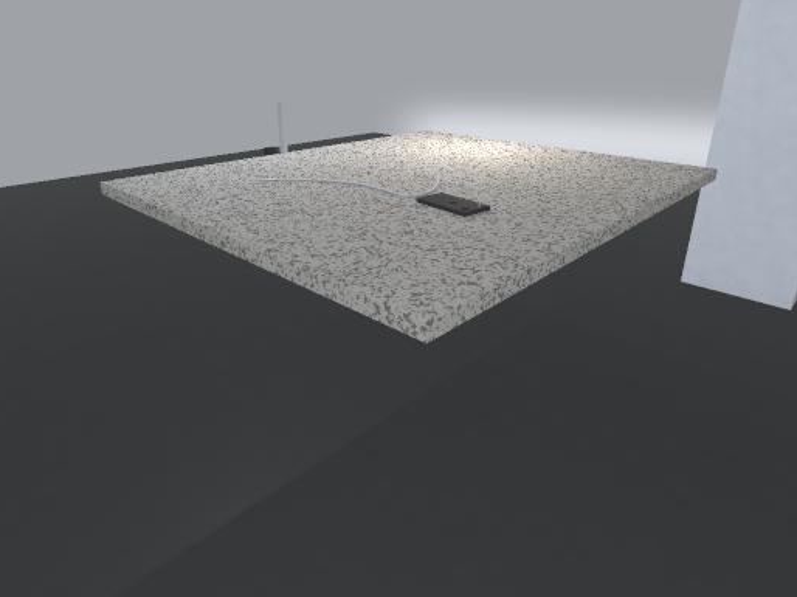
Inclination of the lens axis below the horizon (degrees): 25
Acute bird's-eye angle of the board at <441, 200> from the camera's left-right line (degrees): 50
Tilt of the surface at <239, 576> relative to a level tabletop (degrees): 0
